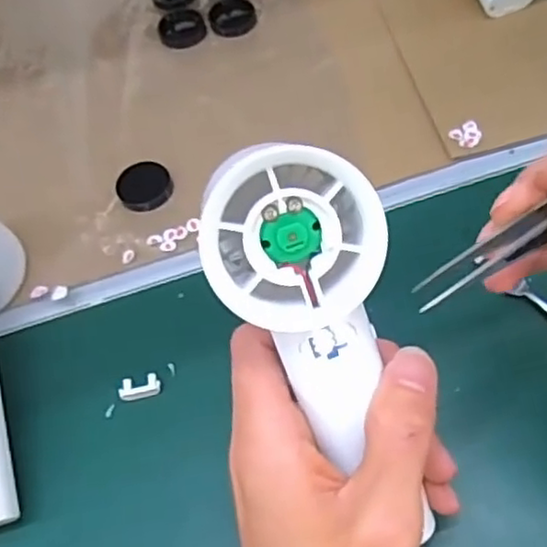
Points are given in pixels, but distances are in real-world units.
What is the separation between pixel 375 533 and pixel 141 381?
0.163 m

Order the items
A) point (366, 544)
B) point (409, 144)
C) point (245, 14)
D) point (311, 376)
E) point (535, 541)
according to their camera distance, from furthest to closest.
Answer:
point (245, 14), point (409, 144), point (535, 541), point (311, 376), point (366, 544)

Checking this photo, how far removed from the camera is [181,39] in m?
0.445

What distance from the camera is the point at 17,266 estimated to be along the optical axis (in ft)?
1.226

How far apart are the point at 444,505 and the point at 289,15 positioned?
12.72 inches

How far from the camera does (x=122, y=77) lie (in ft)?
1.432

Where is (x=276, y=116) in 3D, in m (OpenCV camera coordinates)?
(0.003, -0.092, 0.401)

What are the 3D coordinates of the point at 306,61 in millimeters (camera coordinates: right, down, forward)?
(22, -131, 420)

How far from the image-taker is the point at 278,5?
448mm

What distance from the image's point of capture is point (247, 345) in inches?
9.55

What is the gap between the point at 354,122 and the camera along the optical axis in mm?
391

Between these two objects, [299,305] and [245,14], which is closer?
[299,305]

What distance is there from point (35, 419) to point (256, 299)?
167 millimetres

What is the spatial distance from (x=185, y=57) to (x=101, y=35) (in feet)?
0.206

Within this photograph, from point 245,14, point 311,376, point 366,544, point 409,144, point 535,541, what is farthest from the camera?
point 245,14

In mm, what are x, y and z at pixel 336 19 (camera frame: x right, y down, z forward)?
(42, -163, 434)

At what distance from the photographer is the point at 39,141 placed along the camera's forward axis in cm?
41.1

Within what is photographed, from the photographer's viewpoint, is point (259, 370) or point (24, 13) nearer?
point (259, 370)

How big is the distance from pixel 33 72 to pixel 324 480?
13.46 inches

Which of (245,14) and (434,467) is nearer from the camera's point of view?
(434,467)

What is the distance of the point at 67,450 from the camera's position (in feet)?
1.098

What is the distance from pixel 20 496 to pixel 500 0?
37.5 cm

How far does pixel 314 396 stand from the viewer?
0.236 m
